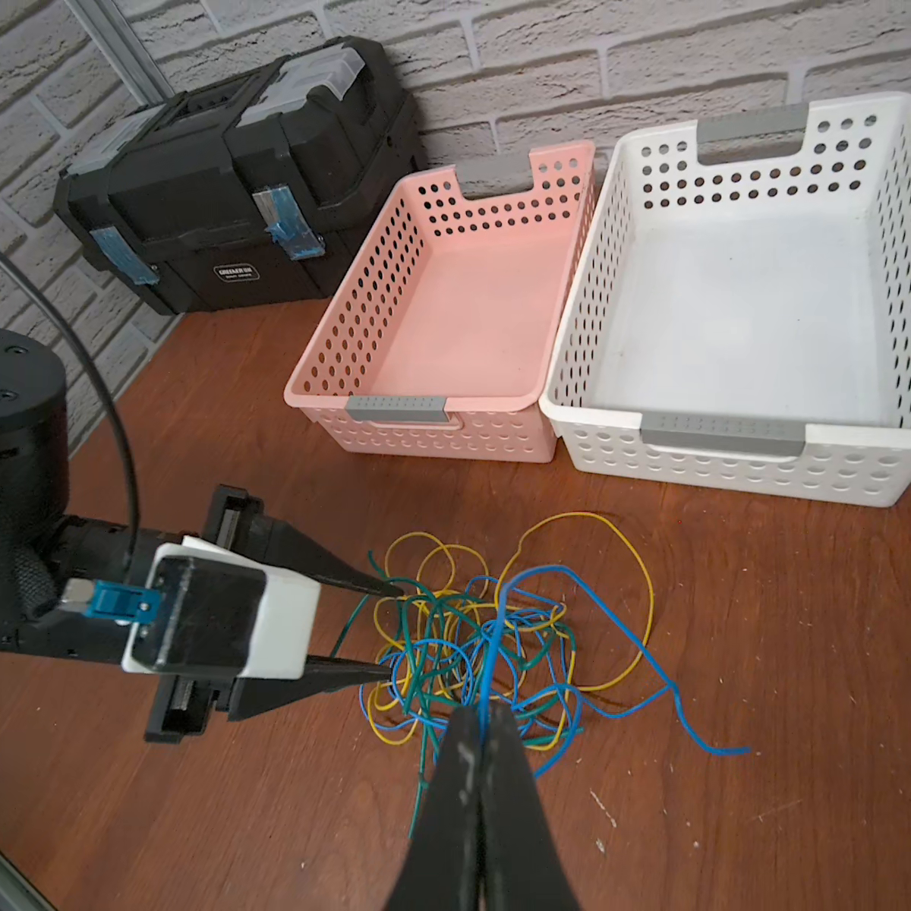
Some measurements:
[INFO] the pink basket @ (423, 365) depth (from camera): 0.482 m
[INFO] the white basket @ (757, 362) depth (from camera): 0.378 m
[INFO] the toolbox @ (225, 194) depth (from camera): 0.512 m
[INFO] the toolbox @ (225, 194) span: 0.422 m
[INFO] Euclidean the toolbox @ (225, 194)–the white basket @ (757, 362): 0.512 m
